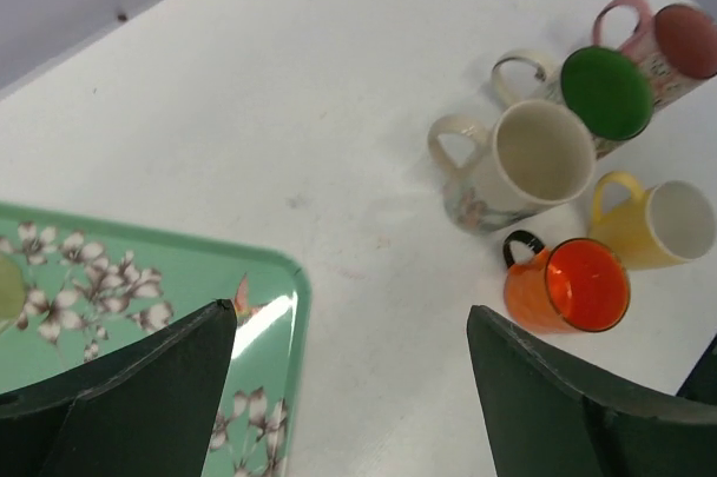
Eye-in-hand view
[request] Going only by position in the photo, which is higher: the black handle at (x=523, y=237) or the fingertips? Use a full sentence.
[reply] In the photo, the black handle at (x=523, y=237) appears higher than the fingertips.
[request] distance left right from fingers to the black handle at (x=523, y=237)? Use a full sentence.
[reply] Seen from the wrist camera, the black handle at (x=523, y=237) is offset from the fingertips by 15.1 cm to the right.
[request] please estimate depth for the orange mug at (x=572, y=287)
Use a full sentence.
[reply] The z-distance from the camera to the orange mug at (x=572, y=287) is 49.6 cm.
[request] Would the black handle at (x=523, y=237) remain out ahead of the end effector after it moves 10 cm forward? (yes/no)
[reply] yes
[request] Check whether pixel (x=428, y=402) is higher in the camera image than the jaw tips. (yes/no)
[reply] No.
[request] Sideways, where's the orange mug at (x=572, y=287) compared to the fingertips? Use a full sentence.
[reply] The left-right offset of the orange mug at (x=572, y=287) with respect to the end effector is 22.5 cm to the right.
